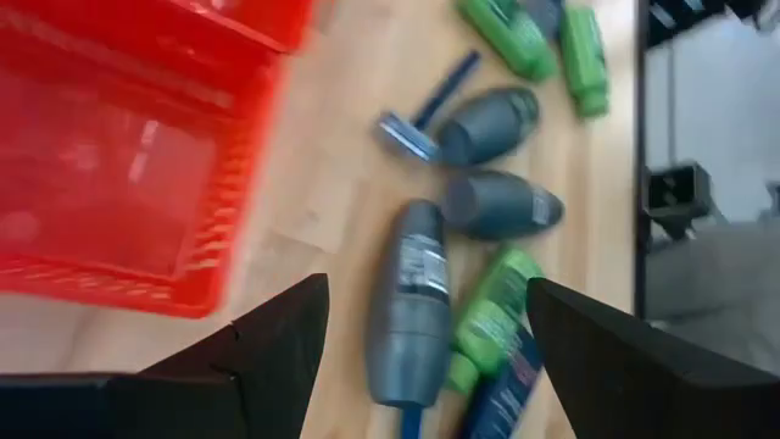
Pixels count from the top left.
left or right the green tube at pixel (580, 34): Right
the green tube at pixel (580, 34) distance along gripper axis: 11 in
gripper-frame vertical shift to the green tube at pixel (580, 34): Up 4 in
